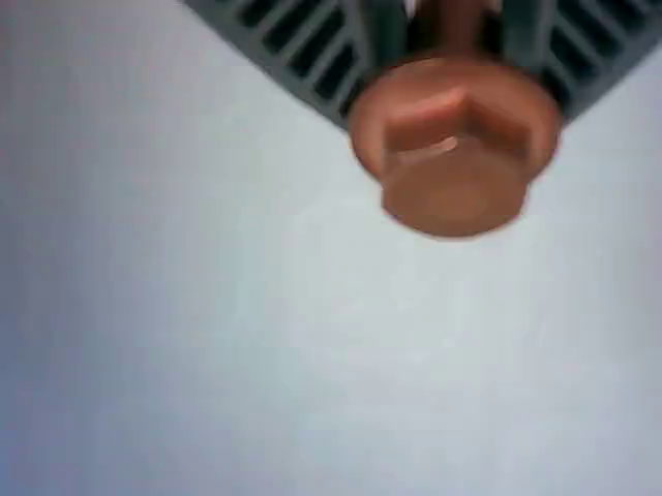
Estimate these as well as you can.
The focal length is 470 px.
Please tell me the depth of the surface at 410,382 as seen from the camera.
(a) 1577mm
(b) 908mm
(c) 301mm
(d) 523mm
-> (c) 301mm
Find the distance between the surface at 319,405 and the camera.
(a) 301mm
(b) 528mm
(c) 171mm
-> (a) 301mm
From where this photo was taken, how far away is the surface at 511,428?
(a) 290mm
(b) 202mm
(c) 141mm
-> (a) 290mm
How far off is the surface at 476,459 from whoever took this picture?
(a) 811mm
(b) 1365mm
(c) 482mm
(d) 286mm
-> (d) 286mm
